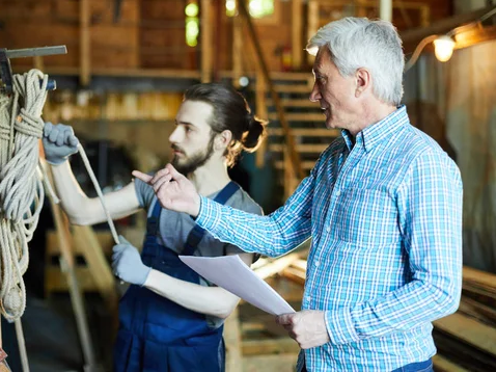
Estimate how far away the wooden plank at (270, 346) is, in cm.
371.9
